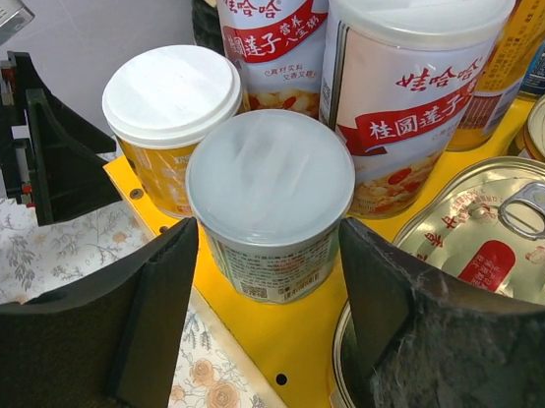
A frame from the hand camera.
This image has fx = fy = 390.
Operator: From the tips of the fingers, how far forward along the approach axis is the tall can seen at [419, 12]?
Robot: That'd be 44 millimetres.
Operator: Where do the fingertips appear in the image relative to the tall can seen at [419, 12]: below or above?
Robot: The fingertips appear below the tall can seen at [419, 12] in the image.
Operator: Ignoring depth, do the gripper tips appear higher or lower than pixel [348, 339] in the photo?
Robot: The gripper tips are higher in the photo.
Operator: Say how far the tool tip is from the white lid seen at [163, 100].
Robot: The white lid seen at [163, 100] is 76 millimetres away.
